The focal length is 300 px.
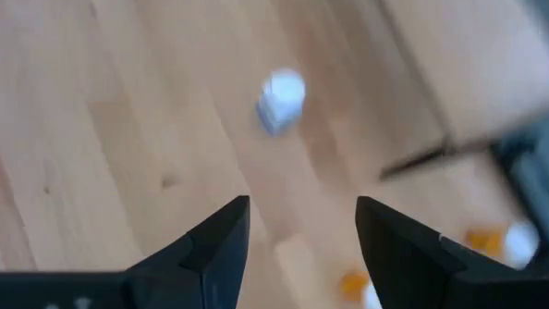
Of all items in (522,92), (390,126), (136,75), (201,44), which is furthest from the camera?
(390,126)

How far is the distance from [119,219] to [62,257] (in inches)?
2.61

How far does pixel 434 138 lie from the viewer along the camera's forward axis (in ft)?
1.498

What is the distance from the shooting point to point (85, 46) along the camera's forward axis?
373 mm

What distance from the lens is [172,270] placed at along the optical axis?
0.056m

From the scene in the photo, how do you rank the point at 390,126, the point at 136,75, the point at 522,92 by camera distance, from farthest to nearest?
the point at 390,126 > the point at 136,75 > the point at 522,92

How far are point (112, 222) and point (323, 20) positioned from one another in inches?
15.88

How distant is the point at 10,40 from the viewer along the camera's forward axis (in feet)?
1.168

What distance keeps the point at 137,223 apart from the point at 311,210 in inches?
8.29

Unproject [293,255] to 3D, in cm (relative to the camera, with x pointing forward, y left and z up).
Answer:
(37.3, -2.4, -12.7)

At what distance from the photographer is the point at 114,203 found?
0.343 m

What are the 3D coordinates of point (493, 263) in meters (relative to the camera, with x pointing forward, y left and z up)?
(0.059, -0.044, -0.022)

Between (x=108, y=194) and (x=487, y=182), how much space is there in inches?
21.25

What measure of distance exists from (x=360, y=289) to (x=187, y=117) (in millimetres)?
302

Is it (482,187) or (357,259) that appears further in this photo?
(482,187)

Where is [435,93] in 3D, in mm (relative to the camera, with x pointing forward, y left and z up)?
(292, -160, 60)

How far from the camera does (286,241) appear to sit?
0.375 m

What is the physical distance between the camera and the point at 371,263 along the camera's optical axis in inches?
3.91

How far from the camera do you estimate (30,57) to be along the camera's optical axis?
0.357 m

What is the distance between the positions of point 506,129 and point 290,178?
0.800ft

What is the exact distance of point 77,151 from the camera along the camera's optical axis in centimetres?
34.6

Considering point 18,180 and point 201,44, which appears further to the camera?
point 201,44
